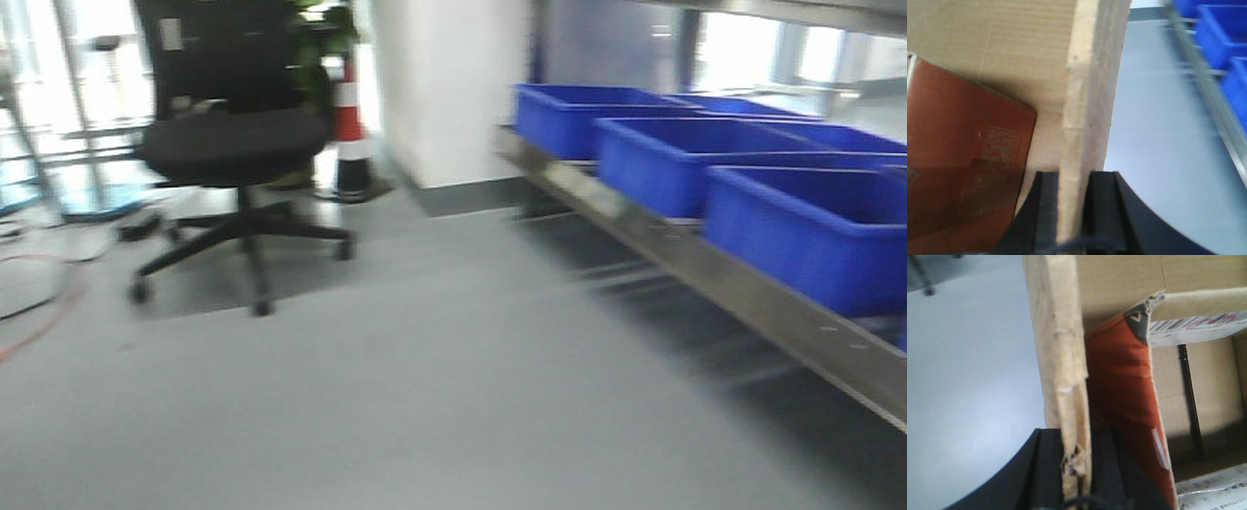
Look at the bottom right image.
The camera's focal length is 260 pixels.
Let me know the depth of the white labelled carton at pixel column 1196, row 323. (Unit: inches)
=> 8.1in
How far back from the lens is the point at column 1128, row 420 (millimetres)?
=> 134mm
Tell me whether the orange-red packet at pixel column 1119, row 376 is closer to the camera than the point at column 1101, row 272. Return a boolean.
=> true
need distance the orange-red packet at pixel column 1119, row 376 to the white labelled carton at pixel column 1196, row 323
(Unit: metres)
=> 0.107m
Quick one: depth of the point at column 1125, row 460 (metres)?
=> 0.089m
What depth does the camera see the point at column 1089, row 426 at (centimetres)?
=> 9.1cm
